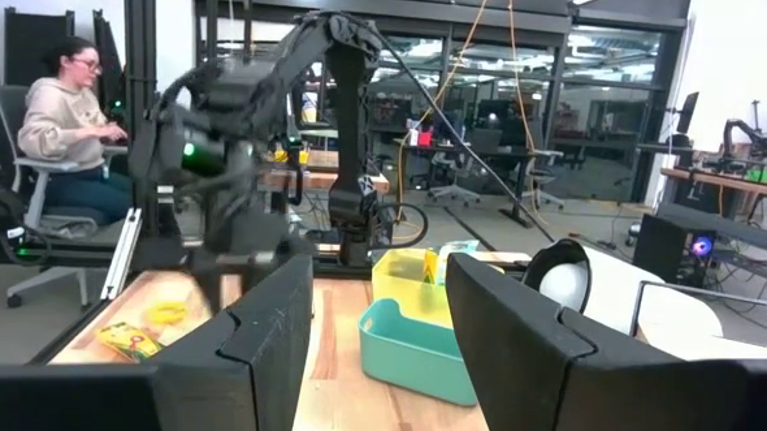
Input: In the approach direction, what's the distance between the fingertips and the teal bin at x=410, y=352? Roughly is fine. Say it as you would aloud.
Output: ten inches
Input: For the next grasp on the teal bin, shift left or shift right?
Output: right
